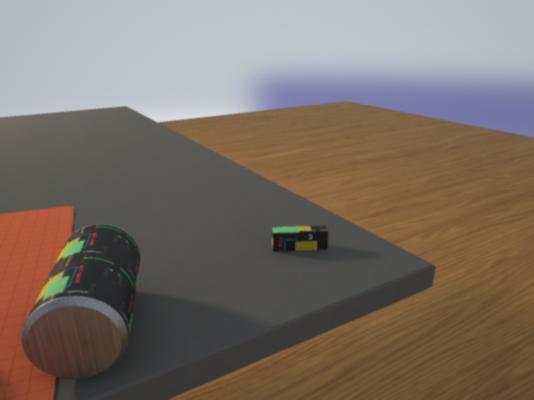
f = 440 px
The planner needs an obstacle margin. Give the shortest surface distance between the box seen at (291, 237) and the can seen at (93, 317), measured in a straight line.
around 140 mm
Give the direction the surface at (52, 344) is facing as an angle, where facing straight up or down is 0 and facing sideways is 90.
around 90 deg
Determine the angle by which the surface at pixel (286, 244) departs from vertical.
around 0 deg
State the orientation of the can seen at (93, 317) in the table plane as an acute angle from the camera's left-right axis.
around 79 deg
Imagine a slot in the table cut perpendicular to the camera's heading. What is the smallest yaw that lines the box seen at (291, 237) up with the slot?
around 3 deg
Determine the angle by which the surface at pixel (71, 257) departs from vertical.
around 72 deg
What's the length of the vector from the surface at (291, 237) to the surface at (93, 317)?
around 237 mm
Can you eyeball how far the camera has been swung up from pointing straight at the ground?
around 69 deg
